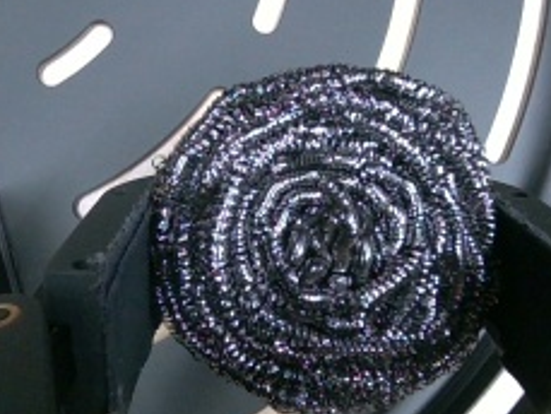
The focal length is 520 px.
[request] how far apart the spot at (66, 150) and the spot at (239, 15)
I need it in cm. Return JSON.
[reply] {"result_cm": 6.6}
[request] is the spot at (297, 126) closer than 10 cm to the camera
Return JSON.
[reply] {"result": true}
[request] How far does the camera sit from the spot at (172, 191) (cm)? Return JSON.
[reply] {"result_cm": 8.2}
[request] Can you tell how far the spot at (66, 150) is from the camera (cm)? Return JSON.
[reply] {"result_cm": 15.2}
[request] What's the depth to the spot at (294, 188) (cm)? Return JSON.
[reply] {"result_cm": 7.7}
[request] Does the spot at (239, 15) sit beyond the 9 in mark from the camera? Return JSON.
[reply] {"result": false}
